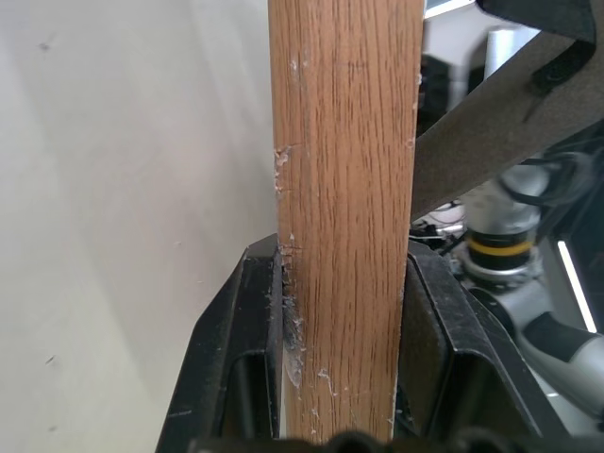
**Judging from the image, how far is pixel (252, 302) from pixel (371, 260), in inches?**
Roughly 1.0 in in a straight line.

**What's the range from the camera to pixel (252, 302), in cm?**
Approximately 6.9 cm.

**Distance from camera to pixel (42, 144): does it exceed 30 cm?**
no

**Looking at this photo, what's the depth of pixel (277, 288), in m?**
The camera is 0.077 m from pixel (277, 288).

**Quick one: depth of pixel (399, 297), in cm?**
Close to 7.6 cm.

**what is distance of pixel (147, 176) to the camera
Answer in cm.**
Somewhere near 15.4 cm.

